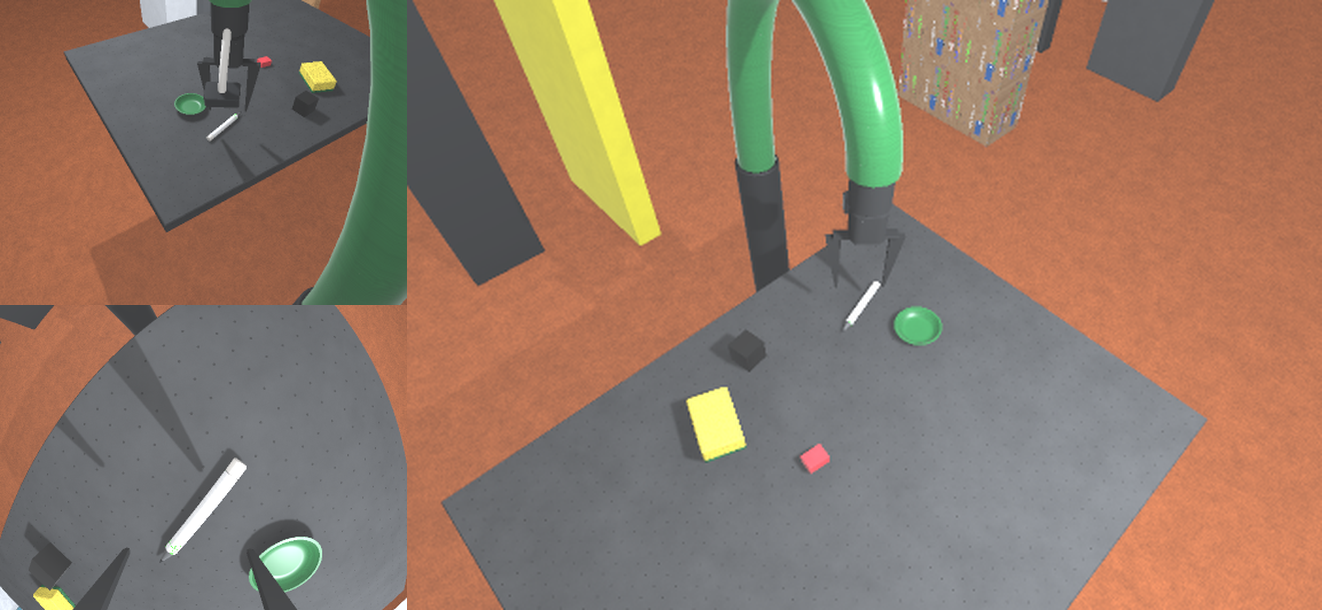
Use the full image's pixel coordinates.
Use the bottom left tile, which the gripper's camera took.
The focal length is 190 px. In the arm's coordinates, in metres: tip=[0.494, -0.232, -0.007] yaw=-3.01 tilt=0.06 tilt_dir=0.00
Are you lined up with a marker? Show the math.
Marker: pixel (206, 507)
Where the gripper would land: (193, 518)
Offset right in the image ≈ 0.011 m
Offset up in the image ≈ 0.012 m
Image right, in the arm's axes = (cos(yaw), sin(yaw)) = (cos(-3.01), sin(-3.01)) = (-0.991, -0.131)
Image up, in the arm's axes = (-sin(yaw), cos(yaw)) = (0.131, -0.991)
Move = offset right × image right + offset up × image up = 0.011 × (-0.991, -0.131) + 0.012 × (0.131, -0.991) = (-0.009, -0.013) m
Goal = tip + move = (0.494, -0.232) + (-0.009, -0.013) = (0.485, -0.245) m
Length of the move = √((-0.009)² + (-0.013)²) = 0.016 m
Lined up (within 0.02 m)? 0.016 < 0.02, so yes
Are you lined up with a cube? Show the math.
Cube: pixel (49, 565)
Where the gripper would land: (193, 518)
Offset right in the image ≈ -0.169 m
Offset up in the image ≈ -0.074 m
Image right, in the arm's axes = (cos(yaw), sin(yaw)) = (cos(-3.01), sin(-3.01)) = (-0.991, -0.131)
Image up, in the arm's axes = (-sin(yaw), cos(yaw)) = (0.131, -0.991)
Move = offset right × image right + offset up × image up = -0.169 × (-0.991, -0.131) + (-0.074) × (0.131, -0.991) = (0.158, 0.095) m
Goal = tip + move = (0.494, -0.232) + (0.158, 0.095) = (0.652, -0.137) m
Length of the move = √(0.158² + 0.095²) = 0.184 m
Lined up (within 0.02 m)? 0.184 ≥ 0.02, so no
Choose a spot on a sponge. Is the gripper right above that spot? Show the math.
Sponge: pixel (55, 602)
Where the gripper would land: (193, 518)
Offset right in the image ≈ -0.210 m
Offset up in the image ≈ -0.167 m
Image right, in the arm's axes = (cos(yaw), sin(yaw)) = (cos(-3.01), sin(-3.01)) = (-0.991, -0.131)
Image up, in the arm's axes = (-sin(yaw), cos(yaw)) = (0.131, -0.991)
Move = offset right × image right + offset up × image up = -0.210 × (-0.991, -0.131) + (-0.167) × (0.131, -0.991) = (0.186, 0.193) m
Goal = tip + move = (0.494, -0.232) + (0.186, 0.193) = (0.680, -0.039) m
Length of the move = √(0.186² + 0.193²) = 0.268 m
Lined up (within 0.02 m)? 0.268 ≥ 0.02, so no
